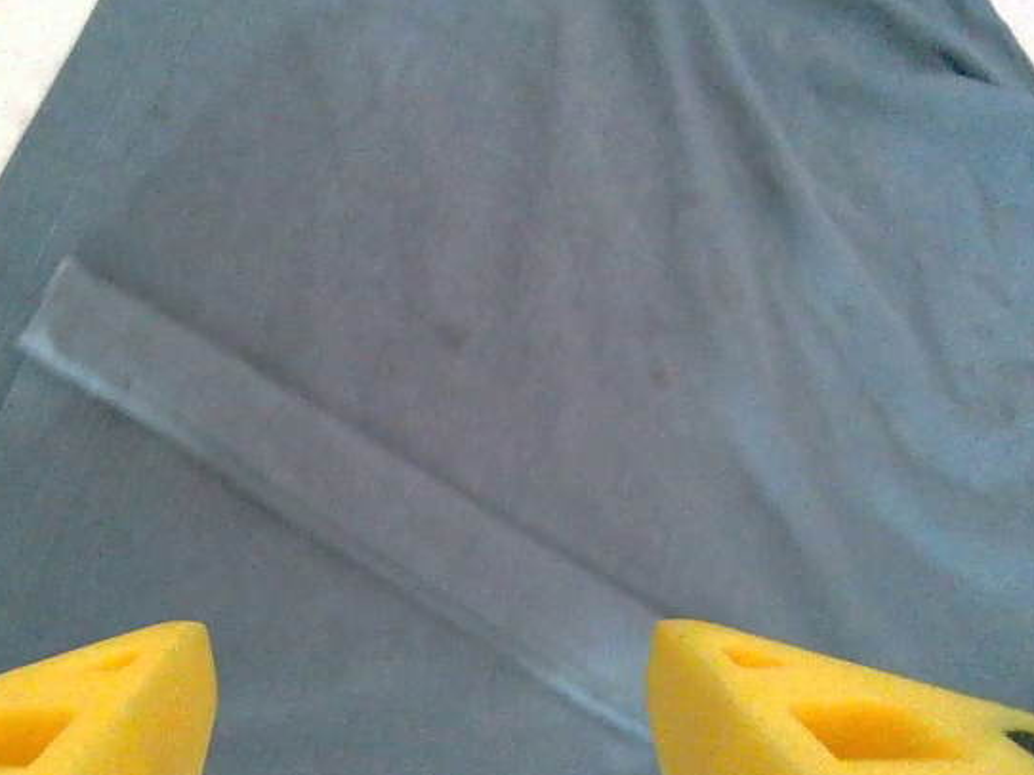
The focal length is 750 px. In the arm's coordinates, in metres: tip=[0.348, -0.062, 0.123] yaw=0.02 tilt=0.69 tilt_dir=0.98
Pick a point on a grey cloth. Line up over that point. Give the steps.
Grey cloth: pixel (640, 222)
Going straight down, the gripper lands at: (266, 546)
Offset right in the picture ≈ 0.114 m
Offset up in the picture ≈ 0.096 m
Picture right, in the arm's axes = (cos(yaw), sin(yaw)) = (cos(0.02), sin(0.02)) = (1.000, 0.020)
Picture up, in the arm's axes = (-sin(yaw), cos(yaw)) = (-0.020, 1.000)
Move = offset right × picture right + offset up × picture up = 0.114 × (1.000, 0.020) + 0.096 × (-0.020, 1.000) = (0.112, 0.098) m
Target = tip + move = (0.348, -0.062) + (0.112, 0.098) = (0.460, 0.036) m
Distance to move = √(0.112² + 0.098²) = 0.149 m
Lined up before moving (within 0.02 m)? 0.149 ≥ 0.02, so no
